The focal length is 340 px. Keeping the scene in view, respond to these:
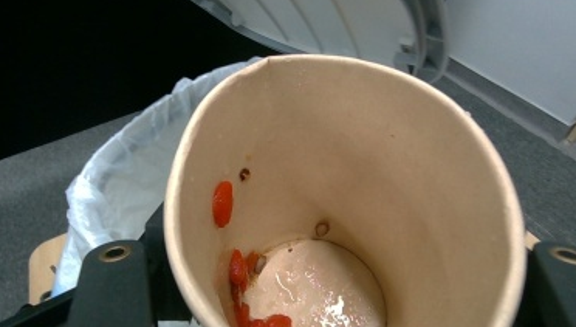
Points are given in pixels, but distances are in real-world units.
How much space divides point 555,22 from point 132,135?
152.1 cm

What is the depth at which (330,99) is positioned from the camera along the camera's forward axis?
4.28 inches

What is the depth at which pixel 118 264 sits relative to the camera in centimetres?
6.3

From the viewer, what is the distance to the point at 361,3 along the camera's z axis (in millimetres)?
170

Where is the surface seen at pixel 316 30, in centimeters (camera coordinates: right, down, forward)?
(1.9, -8.9, 22.6)

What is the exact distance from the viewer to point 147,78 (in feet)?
4.13

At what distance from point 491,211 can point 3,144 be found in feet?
5.08

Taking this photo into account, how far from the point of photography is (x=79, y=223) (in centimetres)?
18.9

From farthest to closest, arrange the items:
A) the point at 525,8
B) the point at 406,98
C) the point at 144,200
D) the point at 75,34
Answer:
the point at 525,8
the point at 75,34
the point at 144,200
the point at 406,98

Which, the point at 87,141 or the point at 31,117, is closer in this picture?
the point at 31,117

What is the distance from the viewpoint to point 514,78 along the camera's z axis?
1422mm

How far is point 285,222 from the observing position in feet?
0.52

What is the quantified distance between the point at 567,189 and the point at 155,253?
1.51m

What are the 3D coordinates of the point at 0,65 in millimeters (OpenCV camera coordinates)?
(-882, -300, 1025)

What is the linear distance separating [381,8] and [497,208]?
12.5 centimetres

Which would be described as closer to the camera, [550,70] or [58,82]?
[58,82]

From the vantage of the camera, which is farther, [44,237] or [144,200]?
[44,237]

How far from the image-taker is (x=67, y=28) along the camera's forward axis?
1.04 metres

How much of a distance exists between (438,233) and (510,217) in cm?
2.7

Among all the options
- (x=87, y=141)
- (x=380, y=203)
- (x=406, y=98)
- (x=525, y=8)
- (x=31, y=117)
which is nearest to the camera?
(x=406, y=98)

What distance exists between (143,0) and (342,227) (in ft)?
3.89

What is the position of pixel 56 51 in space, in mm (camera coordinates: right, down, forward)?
(-740, -357, 1068)

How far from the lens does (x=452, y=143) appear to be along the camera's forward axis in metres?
0.09
